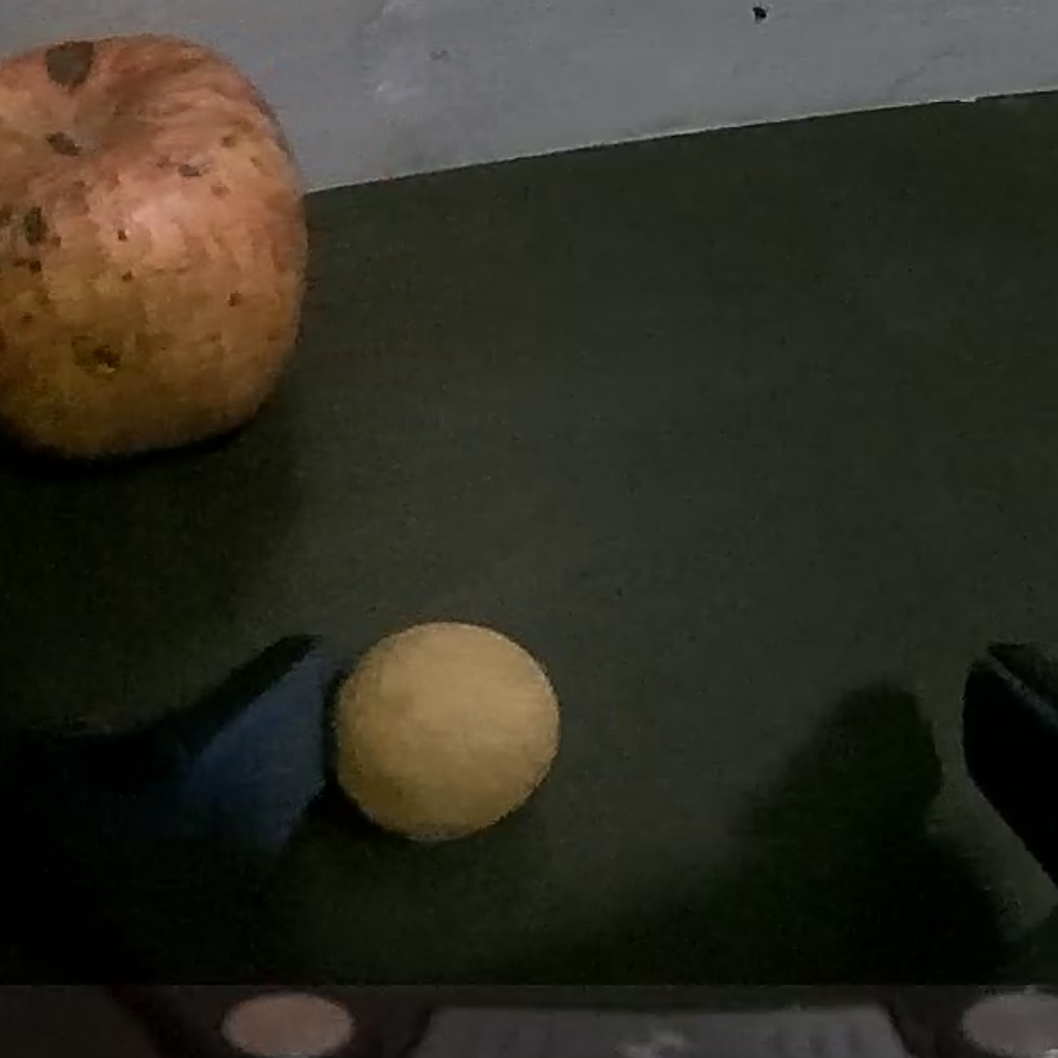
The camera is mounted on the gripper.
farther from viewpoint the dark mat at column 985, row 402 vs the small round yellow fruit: The dark mat
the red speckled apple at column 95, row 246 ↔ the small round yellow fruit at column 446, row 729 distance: 7 centimetres
